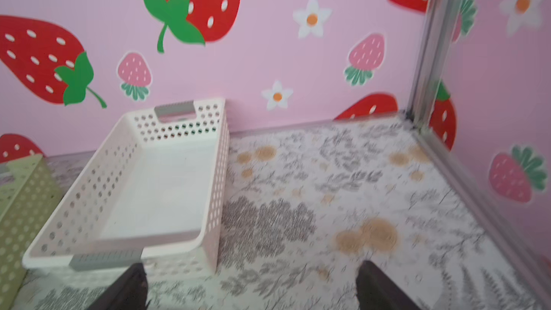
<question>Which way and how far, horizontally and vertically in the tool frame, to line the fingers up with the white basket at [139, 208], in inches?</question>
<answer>Move the gripper 7.2 inches left and 8.1 inches down.</answer>
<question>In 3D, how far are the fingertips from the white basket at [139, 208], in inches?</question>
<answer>Around 14.9 inches to the white basket at [139, 208].</answer>
